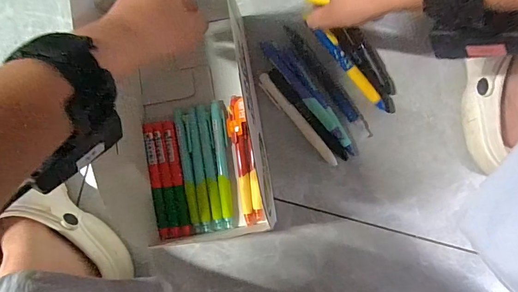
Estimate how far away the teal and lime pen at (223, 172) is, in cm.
40.7
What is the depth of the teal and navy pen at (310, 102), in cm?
40.1
